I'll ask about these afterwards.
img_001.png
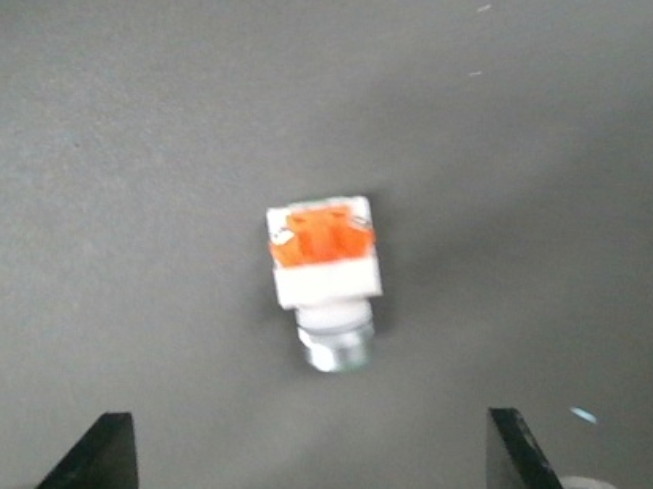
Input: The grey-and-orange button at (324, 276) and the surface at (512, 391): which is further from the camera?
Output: The surface at (512, 391).
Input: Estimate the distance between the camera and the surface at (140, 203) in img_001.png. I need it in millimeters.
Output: ~246 mm.
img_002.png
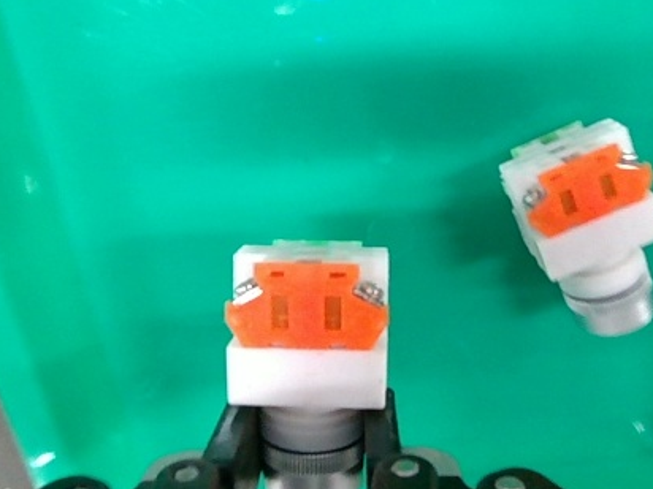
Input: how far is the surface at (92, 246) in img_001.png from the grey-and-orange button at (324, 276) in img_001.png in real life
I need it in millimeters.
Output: ~97 mm.
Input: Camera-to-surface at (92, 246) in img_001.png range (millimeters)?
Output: ~249 mm.
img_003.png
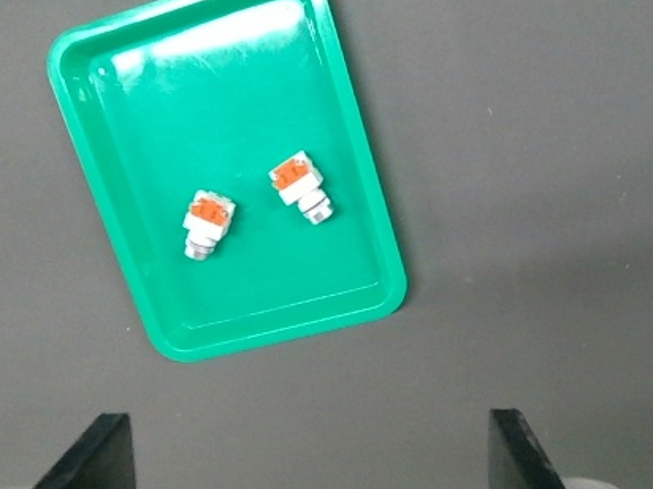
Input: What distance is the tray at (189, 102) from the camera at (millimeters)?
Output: ~579 mm.
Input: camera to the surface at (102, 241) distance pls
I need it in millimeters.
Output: ~633 mm.
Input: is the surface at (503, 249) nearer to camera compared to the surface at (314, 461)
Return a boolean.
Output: True
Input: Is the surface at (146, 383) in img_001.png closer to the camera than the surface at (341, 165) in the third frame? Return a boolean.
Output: True
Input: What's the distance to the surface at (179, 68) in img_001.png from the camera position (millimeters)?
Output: ~236 mm.
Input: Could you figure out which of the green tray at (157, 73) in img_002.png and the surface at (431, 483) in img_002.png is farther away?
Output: The green tray at (157, 73) in img_002.png.
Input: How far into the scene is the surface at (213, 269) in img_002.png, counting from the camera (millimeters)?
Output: ~214 mm.
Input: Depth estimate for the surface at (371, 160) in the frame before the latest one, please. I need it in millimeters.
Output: ~197 mm.
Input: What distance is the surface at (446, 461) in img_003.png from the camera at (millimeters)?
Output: ~652 mm.
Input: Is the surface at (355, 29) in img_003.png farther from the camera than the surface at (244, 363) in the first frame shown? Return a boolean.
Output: True
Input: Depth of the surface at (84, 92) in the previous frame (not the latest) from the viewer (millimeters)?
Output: ~190 mm.
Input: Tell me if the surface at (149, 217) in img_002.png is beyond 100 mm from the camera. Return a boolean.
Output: True
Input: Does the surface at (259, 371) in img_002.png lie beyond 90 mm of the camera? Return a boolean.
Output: True
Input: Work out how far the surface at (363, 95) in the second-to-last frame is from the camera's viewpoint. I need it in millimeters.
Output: ~189 mm.
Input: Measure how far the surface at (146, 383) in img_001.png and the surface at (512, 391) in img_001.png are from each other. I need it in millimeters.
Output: ~154 mm.
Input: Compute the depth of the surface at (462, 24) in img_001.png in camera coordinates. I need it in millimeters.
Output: ~234 mm.
